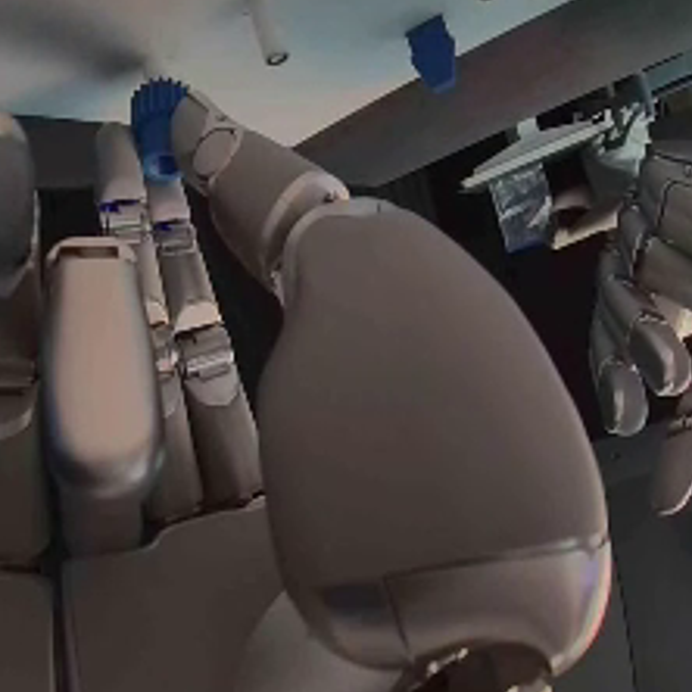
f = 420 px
Along the camera's viewing axis, pixel x=618, y=182 is 1520mm out.
The range from the camera to pixel x=628, y=478 is 2377mm.
For pixel x=431, y=35 versus pixel x=32, y=126, the deeper object is pixel x=431, y=35.
The distance from the camera to pixel x=437, y=120 is 362mm.
From where the picture was taken, pixel x=266, y=10 is about 105mm away.
Pixel x=120, y=101 has a depth from the camera of 125mm.
